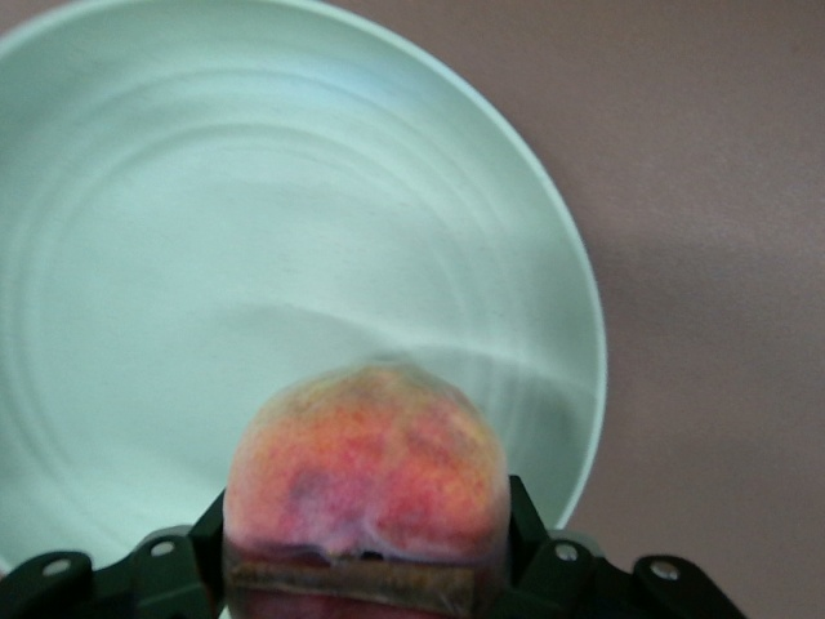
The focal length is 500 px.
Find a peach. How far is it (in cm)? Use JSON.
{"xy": [370, 461], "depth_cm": 11.3}
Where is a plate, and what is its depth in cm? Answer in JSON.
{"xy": [259, 196], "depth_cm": 16.1}
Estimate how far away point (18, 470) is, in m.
0.18
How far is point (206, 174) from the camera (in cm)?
16.0
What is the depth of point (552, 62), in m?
0.15
